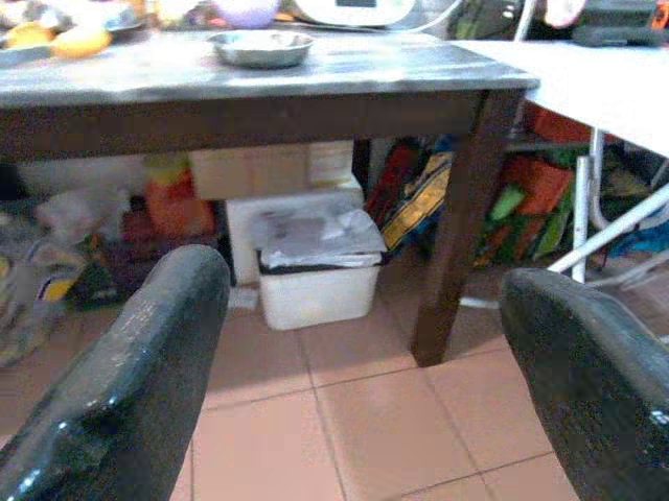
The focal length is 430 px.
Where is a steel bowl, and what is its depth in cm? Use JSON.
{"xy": [289, 54], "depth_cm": 58.7}
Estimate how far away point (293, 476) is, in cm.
84.4
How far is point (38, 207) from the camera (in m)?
1.025
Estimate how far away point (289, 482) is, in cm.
83.2
